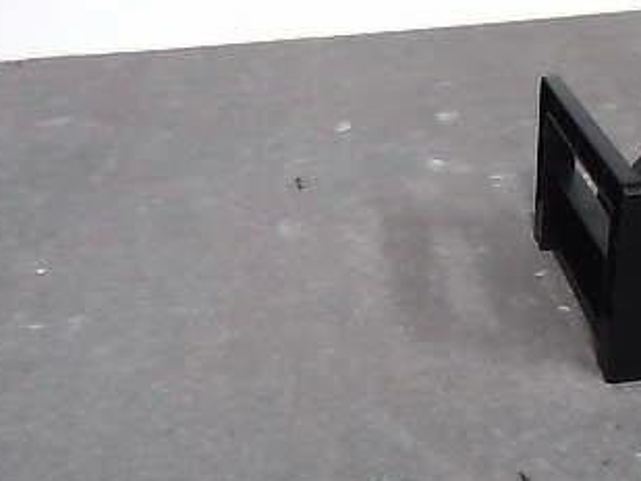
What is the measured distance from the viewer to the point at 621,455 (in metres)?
0.30

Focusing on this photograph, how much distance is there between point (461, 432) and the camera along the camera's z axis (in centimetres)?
31.9

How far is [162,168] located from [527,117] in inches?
8.66

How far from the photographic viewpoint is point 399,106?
0.61m

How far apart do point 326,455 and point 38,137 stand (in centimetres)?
36.9

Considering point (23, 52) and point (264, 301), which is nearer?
point (264, 301)

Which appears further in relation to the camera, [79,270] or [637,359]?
[79,270]

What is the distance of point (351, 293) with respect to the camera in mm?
409

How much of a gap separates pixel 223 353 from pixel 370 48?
15.78 inches

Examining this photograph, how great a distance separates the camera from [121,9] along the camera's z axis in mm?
755

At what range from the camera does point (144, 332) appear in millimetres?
395

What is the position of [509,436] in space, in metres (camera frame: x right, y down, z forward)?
(0.065, 0.067, 0.315)

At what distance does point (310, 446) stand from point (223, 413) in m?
0.04

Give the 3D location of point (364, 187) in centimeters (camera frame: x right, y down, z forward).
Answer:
(2.3, -2.8, 50.3)

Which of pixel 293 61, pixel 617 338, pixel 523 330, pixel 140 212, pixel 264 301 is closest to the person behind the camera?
pixel 617 338

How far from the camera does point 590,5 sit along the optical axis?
763 mm

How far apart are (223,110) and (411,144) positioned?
0.14 m

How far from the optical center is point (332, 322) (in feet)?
1.27

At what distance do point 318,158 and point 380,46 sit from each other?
0.21 meters

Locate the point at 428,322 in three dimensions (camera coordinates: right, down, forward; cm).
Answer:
(4.4, 3.3, 38.2)

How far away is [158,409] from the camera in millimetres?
347

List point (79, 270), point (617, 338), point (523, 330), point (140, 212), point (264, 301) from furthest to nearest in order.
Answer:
point (140, 212), point (79, 270), point (264, 301), point (523, 330), point (617, 338)

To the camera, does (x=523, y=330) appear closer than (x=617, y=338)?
No
